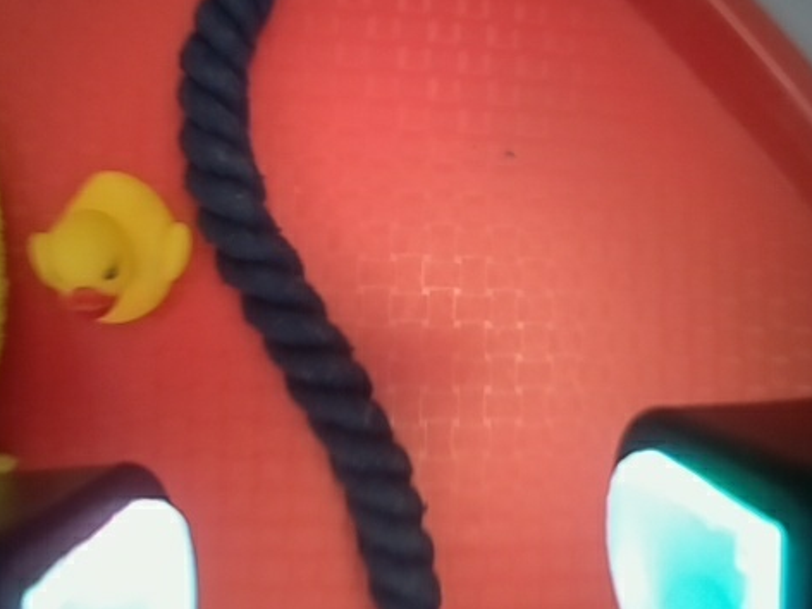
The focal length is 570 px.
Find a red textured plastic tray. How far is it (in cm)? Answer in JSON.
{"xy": [575, 196], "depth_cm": 14.8}
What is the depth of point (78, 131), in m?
0.137
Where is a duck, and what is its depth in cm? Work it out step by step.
Location: (116, 252)
Edge pixels: (64, 301), (163, 203)
Span in pixels = √((163 - 64)² + (301 - 203)²) = 139 px
True span ≈ 3.0 cm
Depth = focal length × true span / span in pixels = 570 × 3.0 / 139 = 12.3 cm
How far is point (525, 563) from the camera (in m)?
0.144
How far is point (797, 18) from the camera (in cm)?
15.0
